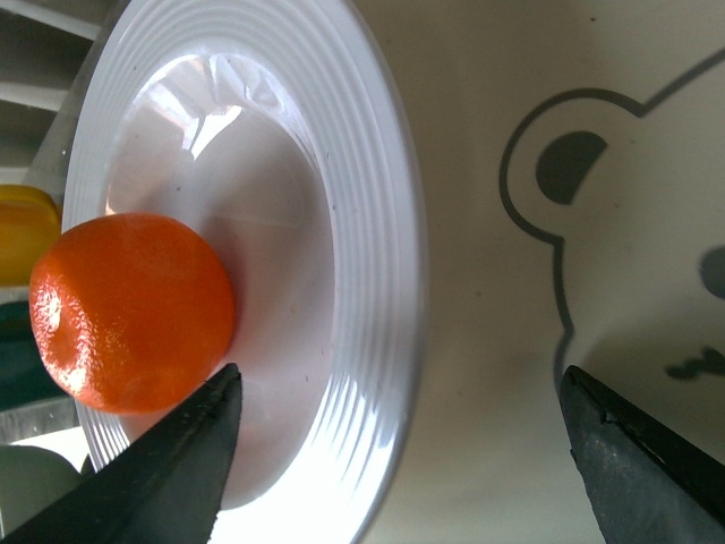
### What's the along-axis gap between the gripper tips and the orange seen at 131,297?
Around 4.9 centimetres.

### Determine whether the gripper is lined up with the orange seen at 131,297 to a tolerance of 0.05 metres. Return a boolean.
False

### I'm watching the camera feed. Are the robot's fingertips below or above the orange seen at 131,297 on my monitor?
Below.

